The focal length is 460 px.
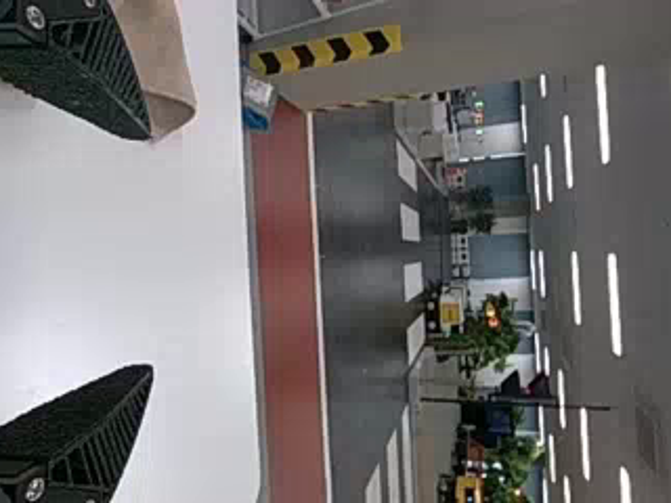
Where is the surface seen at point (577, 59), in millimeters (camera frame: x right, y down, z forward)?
(1303, -1034, 2437)

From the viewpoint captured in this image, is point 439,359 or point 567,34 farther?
point 439,359

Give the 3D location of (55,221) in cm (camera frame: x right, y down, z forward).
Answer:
(-21.4, -2.3, 34.4)

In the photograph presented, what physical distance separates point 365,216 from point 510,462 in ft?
31.269

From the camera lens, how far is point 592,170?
6.534 metres

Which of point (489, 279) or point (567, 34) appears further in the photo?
point (489, 279)

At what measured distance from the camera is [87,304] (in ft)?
1.201

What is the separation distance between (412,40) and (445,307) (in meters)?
7.049

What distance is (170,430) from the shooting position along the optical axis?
45.3 cm

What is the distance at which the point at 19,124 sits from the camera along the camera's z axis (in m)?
0.320

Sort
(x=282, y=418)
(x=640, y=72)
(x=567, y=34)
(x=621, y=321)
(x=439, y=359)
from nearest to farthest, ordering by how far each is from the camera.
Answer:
1. (x=567, y=34)
2. (x=282, y=418)
3. (x=640, y=72)
4. (x=621, y=321)
5. (x=439, y=359)

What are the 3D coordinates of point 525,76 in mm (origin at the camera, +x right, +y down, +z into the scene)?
(1102, -1019, 2636)

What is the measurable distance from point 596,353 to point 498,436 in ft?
20.367

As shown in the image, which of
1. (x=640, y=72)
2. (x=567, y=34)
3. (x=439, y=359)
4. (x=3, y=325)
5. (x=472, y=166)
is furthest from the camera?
(x=472, y=166)

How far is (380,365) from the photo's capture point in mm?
5012

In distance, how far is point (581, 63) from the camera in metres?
2.501

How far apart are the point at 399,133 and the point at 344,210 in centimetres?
334.8

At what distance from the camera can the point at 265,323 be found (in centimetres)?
240.3

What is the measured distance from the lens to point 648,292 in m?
4.591

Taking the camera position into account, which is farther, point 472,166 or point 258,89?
point 472,166

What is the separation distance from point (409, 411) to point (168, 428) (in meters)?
6.521

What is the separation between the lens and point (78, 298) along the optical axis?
35.9 centimetres

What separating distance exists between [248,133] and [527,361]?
1246.7cm
